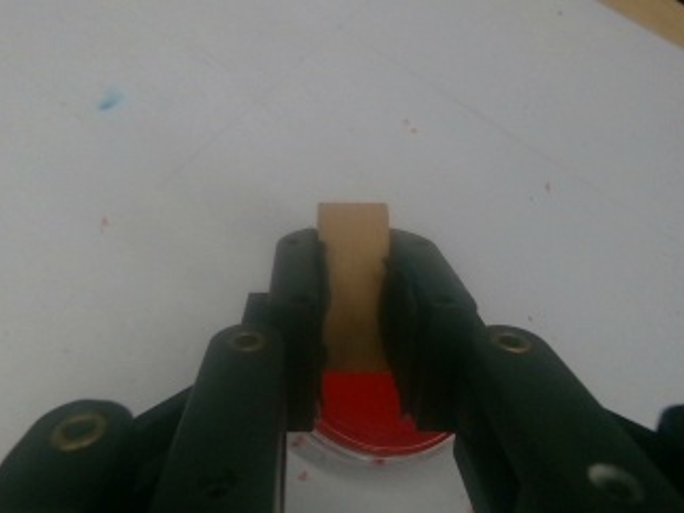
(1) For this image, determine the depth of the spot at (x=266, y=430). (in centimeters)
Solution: Depth: 5.5cm.
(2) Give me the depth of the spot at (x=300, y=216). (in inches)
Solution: Around 7.6in.
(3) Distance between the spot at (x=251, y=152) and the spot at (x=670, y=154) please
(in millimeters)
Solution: About 228mm.
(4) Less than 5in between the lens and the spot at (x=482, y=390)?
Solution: yes
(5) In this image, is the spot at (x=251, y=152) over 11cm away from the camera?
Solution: yes
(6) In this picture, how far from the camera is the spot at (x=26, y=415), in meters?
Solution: 0.140m.
